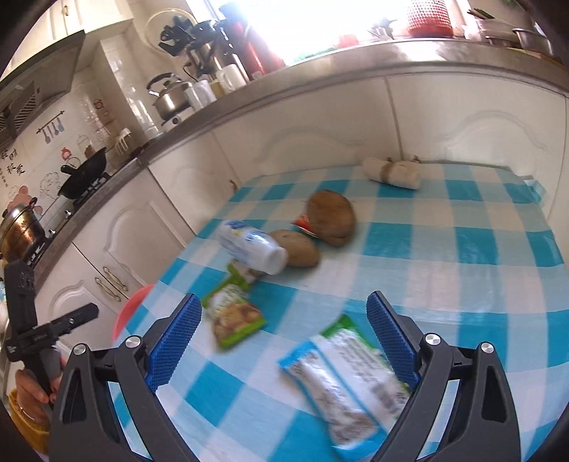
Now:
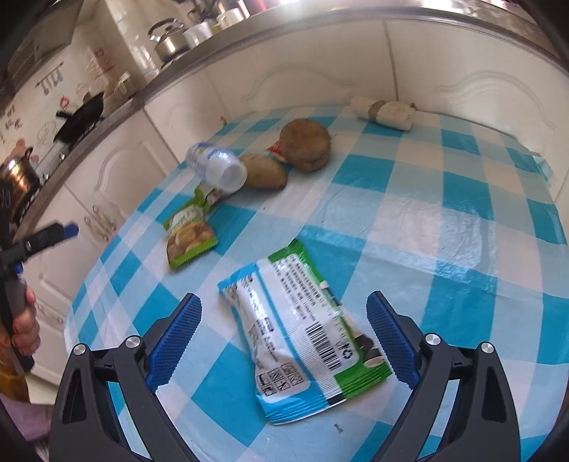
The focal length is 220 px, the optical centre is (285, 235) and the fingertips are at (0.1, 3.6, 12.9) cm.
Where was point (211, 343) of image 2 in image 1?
[282, 413]
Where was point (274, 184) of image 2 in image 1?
[309, 262]
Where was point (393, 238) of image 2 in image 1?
[424, 301]
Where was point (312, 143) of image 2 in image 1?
[338, 216]
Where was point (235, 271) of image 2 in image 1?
[292, 348]
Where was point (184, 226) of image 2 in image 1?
[228, 307]
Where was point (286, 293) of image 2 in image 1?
[346, 363]
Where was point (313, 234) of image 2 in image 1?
[356, 307]
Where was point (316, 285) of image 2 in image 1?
[371, 354]
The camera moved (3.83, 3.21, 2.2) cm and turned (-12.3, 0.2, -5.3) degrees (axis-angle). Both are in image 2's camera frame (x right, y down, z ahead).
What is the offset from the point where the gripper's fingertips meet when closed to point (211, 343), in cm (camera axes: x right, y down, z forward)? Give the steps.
Same point in image 1: (282, 413)
Lens distortion: noticeable, but triangulation still works here
Corrected for the turn = (282, 413) rotated by (12.3, -0.2, 5.3) degrees = (269, 345)
Disparity in x = 269 - 211 = 58 px
Pixels from centre = 269 - 285 = -16 px
Depth = (focal length · move right - pixels from centre · move ahead) / disparity = (220 · 3.83 - (-16) · 2.2) / 58 = (842.6 - (-35.2)) / 58 = 877.8 / 58 = 15.1 cm
Right of the camera ≈ -5.8 cm
Down from the camera ≈ 8.6 cm
Offset = (right, down, depth) - fingertips = (-5.8, 8.6, 15.1) - (0.1, 3.6, 12.9) = (-5.9, 5.0, 2.2) cm
Is that point where the fingertips would close? no
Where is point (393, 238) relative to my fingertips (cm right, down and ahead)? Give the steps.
Same point in image 1: (424, 301)
Lens distortion: too large to triangulate
Depth by eye ≈ 15.3 cm
Right of the camera ≈ 8.2 cm
Down from the camera ≈ 0.3 cm
Offset = (right, down, depth) - fingertips = (8.2, 0.3, 15.3) - (0.1, 3.6, 12.9) = (8.1, -3.3, 2.4) cm
Is that point where the fingertips would close? no
